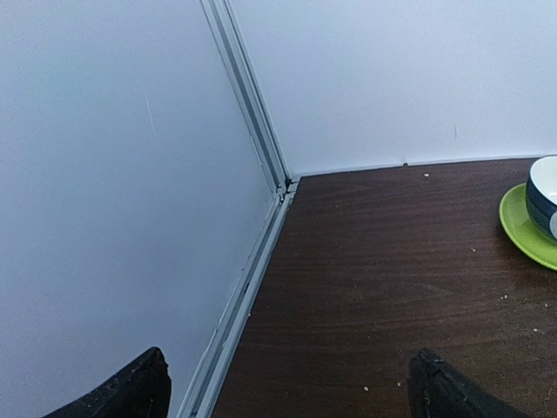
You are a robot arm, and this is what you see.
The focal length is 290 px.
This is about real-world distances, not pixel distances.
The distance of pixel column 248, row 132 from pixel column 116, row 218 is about 28.2 cm.
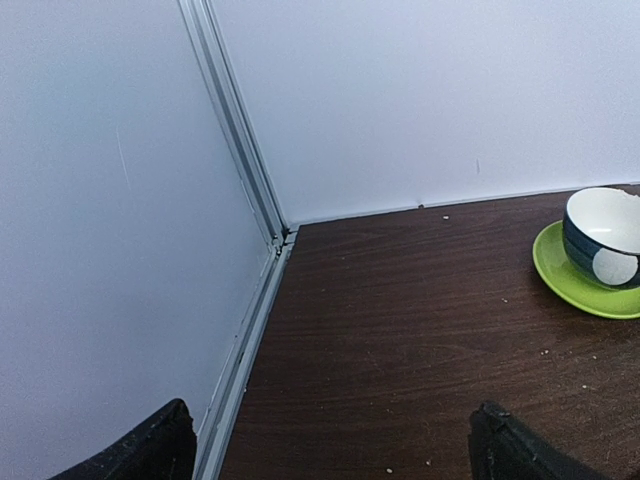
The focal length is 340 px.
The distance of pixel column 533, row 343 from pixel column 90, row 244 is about 34.5 cm.
